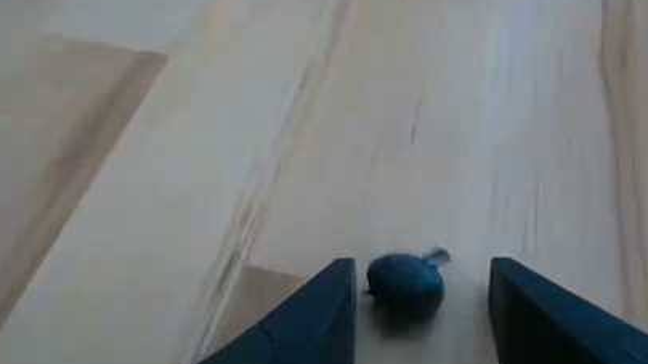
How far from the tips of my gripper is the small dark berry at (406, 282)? Approximately 0.8 centimeters.
